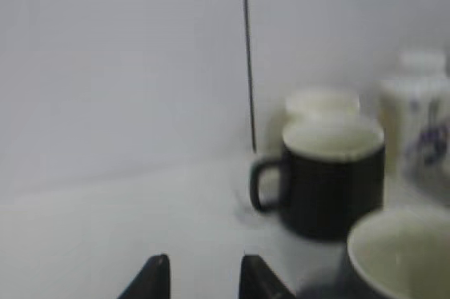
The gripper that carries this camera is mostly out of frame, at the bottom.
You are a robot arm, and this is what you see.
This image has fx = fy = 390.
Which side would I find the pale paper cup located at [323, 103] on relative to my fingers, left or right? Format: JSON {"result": "right"}
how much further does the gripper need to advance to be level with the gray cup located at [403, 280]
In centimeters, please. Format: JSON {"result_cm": 11.4}
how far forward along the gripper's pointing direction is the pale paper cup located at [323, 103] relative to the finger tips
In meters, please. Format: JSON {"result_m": 0.318}
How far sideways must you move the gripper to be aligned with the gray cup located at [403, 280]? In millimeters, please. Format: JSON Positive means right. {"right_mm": 129}
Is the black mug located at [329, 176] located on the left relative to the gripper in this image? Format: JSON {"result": false}
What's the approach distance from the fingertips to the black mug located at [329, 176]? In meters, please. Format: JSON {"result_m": 0.187}
